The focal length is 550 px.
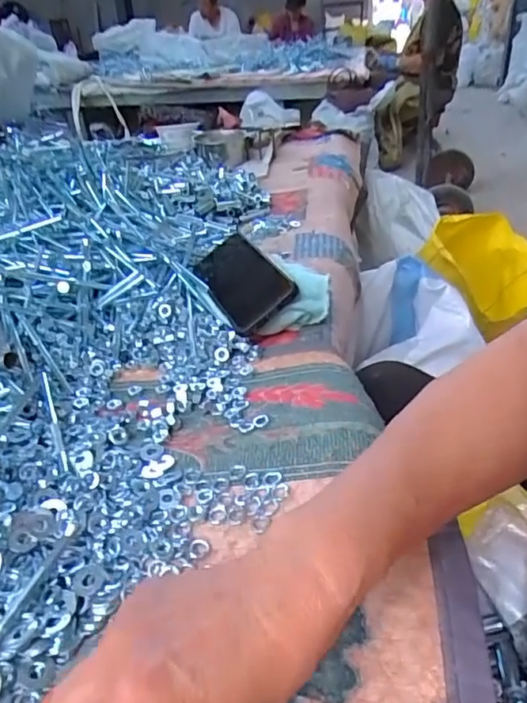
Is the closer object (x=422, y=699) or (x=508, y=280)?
(x=422, y=699)

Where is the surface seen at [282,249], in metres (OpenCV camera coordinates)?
(0.027, -0.143, 0.767)

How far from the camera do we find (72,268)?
1.961ft

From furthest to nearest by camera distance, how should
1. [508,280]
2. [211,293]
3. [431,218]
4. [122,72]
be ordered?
[122,72], [431,218], [508,280], [211,293]

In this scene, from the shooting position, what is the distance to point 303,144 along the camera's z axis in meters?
1.25

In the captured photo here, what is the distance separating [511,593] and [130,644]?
0.997 ft

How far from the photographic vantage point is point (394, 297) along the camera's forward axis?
3.045 feet

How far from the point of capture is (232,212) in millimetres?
869

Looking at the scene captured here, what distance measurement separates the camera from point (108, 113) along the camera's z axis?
2.11m

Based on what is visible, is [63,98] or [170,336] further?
[63,98]

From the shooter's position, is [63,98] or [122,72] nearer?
[63,98]

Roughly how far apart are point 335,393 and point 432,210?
1.16m

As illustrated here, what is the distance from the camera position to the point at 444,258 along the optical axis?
1.09 metres

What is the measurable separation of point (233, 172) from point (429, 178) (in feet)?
4.59

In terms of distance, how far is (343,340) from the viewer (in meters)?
0.59

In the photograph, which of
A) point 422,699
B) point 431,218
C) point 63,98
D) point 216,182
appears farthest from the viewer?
point 63,98

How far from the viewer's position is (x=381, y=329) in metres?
0.96

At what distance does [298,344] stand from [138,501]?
0.745ft

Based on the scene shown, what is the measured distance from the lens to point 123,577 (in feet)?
1.09

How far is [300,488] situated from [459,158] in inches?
89.45

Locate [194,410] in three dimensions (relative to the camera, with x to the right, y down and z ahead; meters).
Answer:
(-0.059, 0.051, 0.469)

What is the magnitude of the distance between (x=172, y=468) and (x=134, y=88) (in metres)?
2.11

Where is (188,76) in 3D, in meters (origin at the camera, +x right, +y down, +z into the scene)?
(-0.313, -1.153, 2.281)
